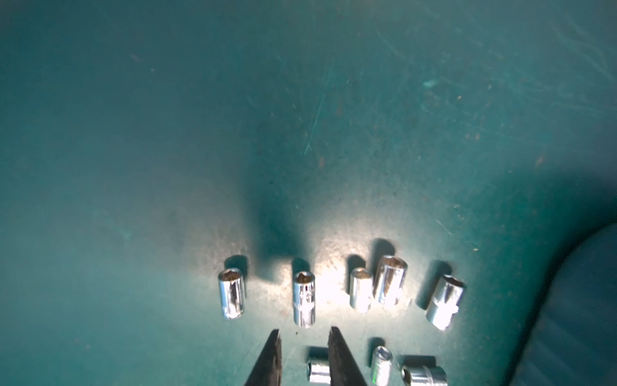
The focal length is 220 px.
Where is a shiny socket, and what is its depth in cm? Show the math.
Pixel: (230, 278)
Edge pixels: (229, 268), (235, 318)
Size in pixels = sqrt((235 - 229)^2 + (318 - 268)^2) = 50 px
True size ≈ 2.3 cm
Depth = focal length * true size / size in pixels = 220 * 2.3 / 50 = 10.1 cm
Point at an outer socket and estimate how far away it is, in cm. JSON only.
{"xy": [303, 278], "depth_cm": 11.0}
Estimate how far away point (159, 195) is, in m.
0.10
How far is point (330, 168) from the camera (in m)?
0.10
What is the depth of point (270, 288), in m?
0.11
